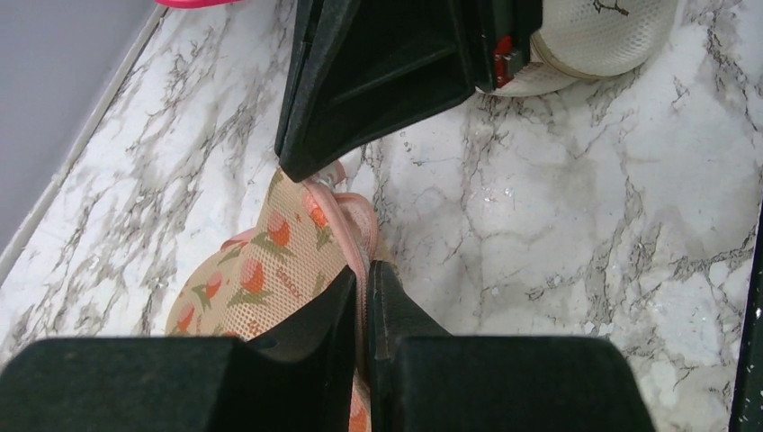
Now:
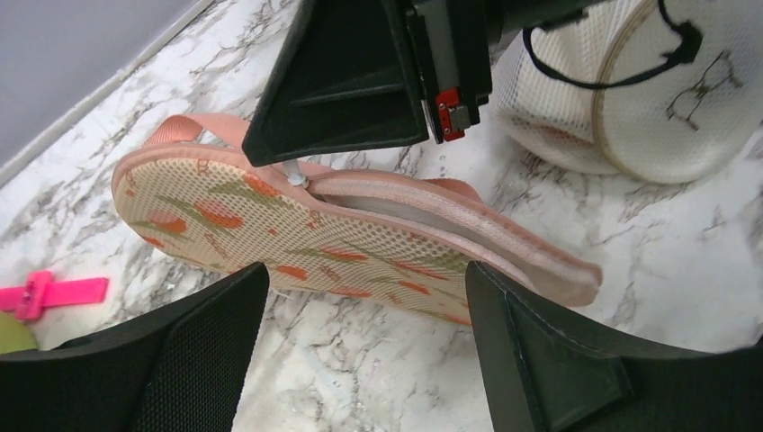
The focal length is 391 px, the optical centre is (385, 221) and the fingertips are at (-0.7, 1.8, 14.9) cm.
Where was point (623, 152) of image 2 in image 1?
[569, 58]
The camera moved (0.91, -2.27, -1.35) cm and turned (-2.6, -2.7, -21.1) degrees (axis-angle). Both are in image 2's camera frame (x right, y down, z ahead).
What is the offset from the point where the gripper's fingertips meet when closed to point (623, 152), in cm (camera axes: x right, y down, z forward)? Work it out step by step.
Match in image 1: (569, 58)
Lens distortion: small
Without the rotation = (569, 58) rotated by (2.6, 2.7, 21.1) degrees = (647, 117)
Parallax in y = 117 - 152 = -35 px
Pixels from centre = 117 - 221 = -104 px
Depth = (focal length * move down - pixels from centre * move ahead) / parallax = (391 * (-2.27) - (-104) * (-1.35)) / (-35) = (-887.57 - 140.4) / (-35) = -1027.97 / (-35) = 29.4 cm
Right of the camera: about 18.1 cm
Down from the camera: about -5.2 cm
From the fingertips = (right, down, depth) - fingertips = (18.1, -5.2, 29.4) - (-0.7, 1.8, 14.9) = (18.8, -7.0, 14.5) cm
If I closed now, would that point be between the fingertips? no
